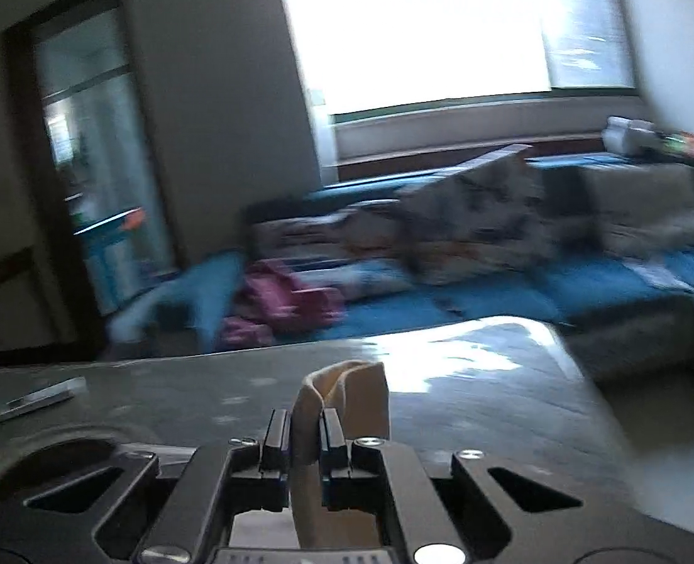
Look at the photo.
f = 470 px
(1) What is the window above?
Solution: The window is above the sofa.
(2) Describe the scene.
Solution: A gripper holds a tan piece of cloth over a shiny table in a dim living room. Behind it, a long seat with patterned cushions and a pink cloth sits beneath a bright window. A doorway on the left opens to another room.
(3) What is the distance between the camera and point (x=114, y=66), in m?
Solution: 3.64 meters
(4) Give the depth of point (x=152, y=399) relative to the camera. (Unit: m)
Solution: 0.61 meters
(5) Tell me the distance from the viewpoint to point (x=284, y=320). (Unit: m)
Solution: 1.52 meters
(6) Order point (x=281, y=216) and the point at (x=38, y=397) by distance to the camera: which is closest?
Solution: the point at (x=38, y=397)
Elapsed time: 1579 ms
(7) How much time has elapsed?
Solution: The elapsed time is 1579 ms.
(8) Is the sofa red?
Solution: No, it's blue.
